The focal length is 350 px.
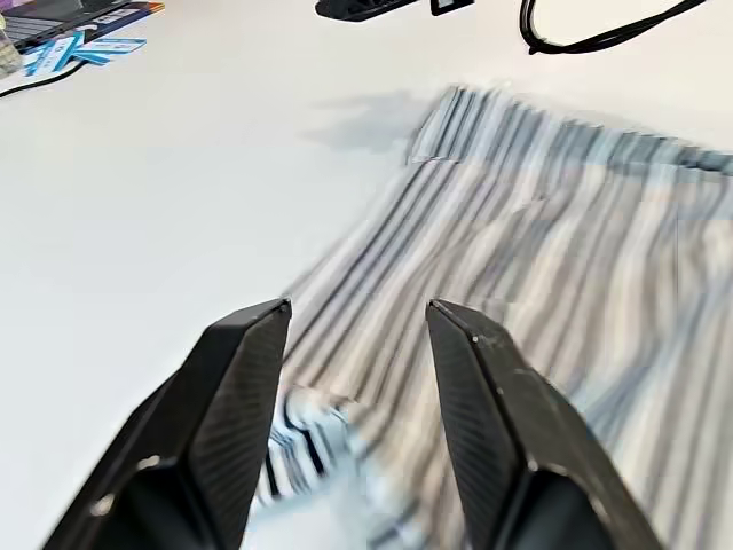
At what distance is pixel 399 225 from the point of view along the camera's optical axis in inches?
9.00

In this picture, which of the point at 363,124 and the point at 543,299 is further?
the point at 363,124

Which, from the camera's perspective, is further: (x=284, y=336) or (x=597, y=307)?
(x=597, y=307)

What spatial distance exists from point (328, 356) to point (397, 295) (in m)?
0.053

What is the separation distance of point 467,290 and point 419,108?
0.204 metres

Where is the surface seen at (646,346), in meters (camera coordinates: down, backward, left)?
(0.025, -0.165, -0.132)

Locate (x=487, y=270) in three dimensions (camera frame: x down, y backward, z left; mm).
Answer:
(-14, -201, -69)

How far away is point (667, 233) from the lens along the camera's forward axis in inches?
8.17

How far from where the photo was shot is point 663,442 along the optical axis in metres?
0.140

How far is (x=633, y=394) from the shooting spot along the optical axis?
0.498 ft

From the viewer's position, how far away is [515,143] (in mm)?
267

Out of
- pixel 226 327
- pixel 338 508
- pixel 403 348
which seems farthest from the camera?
pixel 403 348

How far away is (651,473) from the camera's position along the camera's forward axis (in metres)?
0.134

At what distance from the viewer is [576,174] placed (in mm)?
247

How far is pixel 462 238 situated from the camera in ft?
0.716

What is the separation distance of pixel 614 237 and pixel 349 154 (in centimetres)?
19.5

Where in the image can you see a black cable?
(593, 45)

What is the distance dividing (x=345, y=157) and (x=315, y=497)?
0.774 ft
